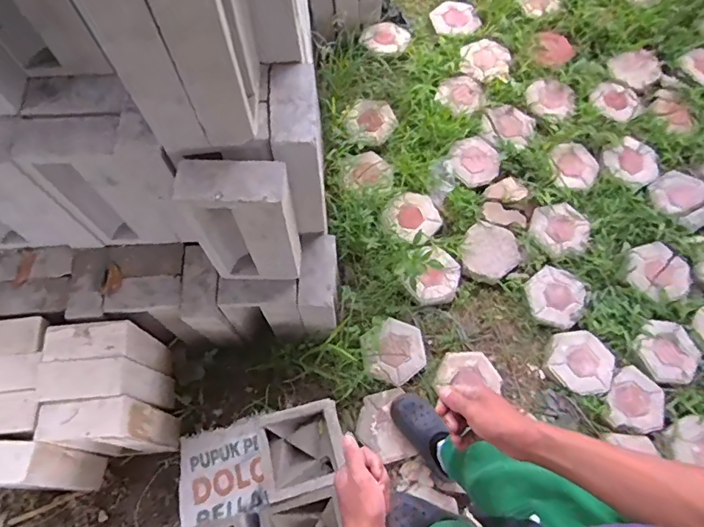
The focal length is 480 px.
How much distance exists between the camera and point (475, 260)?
5.581 ft

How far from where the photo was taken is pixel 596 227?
1668mm

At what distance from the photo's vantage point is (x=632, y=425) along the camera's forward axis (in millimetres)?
1438

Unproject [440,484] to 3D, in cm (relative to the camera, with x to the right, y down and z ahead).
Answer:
(25.4, 63.6, 136.8)

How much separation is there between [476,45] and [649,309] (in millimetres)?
1195

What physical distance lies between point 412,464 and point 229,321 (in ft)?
2.232

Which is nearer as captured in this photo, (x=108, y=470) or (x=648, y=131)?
(x=108, y=470)

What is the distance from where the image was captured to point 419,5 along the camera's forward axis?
2029 mm

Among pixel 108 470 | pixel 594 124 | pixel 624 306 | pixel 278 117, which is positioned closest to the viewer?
pixel 278 117

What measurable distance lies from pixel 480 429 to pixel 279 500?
0.749m

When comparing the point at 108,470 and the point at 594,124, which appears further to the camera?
the point at 594,124

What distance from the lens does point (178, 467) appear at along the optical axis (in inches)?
57.00

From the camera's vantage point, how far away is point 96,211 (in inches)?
44.10

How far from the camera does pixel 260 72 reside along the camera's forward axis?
0.959m

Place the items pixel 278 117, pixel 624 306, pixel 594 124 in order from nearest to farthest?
pixel 278 117, pixel 624 306, pixel 594 124

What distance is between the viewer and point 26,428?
1.100m

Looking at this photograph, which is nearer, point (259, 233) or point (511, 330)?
point (259, 233)

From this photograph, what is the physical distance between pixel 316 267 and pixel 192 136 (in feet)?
1.664

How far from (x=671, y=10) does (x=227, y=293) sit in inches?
79.67

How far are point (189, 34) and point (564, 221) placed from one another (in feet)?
4.602

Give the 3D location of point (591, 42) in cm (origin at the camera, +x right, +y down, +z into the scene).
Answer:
(96.7, -89.0, 192.1)

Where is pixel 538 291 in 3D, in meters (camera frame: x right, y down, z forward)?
(0.620, 0.092, 1.587)

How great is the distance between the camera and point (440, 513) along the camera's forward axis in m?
1.285
